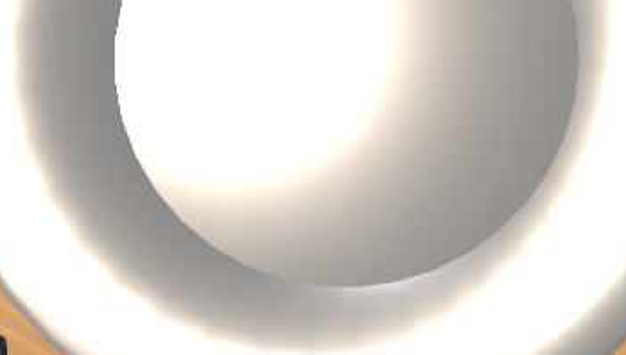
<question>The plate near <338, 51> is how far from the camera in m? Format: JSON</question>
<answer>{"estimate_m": 0.302}</answer>
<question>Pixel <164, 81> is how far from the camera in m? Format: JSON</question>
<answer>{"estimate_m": 0.304}</answer>
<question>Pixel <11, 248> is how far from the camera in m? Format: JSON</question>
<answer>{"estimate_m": 0.307}</answer>
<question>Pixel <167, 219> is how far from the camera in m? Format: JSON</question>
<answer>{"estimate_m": 0.315}</answer>
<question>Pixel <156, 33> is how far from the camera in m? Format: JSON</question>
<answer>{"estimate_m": 0.300}</answer>
